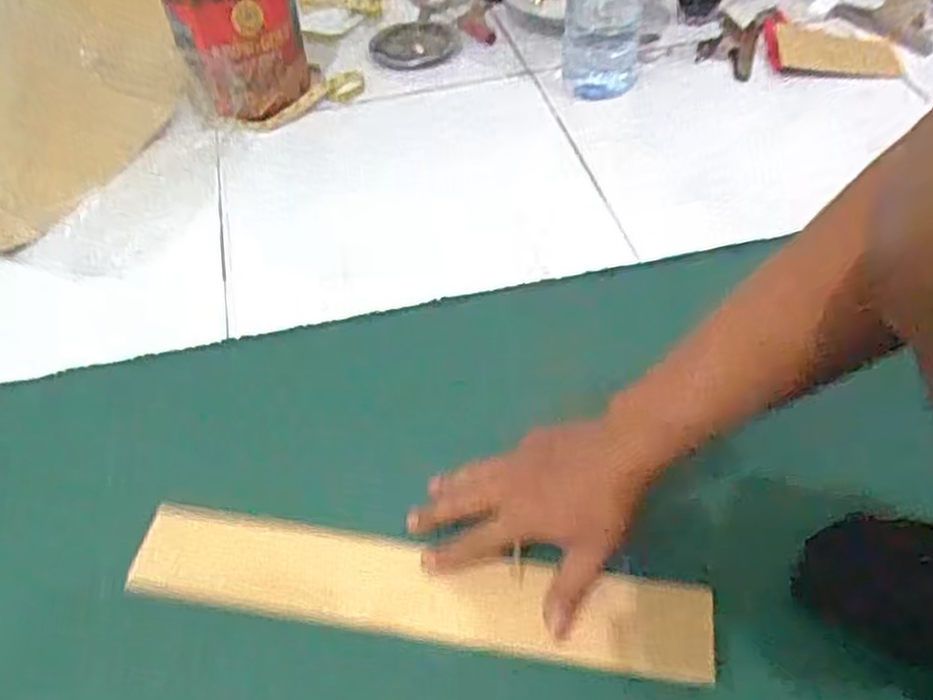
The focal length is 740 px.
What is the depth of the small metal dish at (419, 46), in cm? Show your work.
Endpoints: (368, 50), (459, 39)
Actual span ≈ 12.0 cm
Span in pixels = √((459 - 368)² + (50 - 39)²) = 92 px
Depth = focal length × actual span / span in pixels = 740 × 12.0 / 92 = 96.5 cm
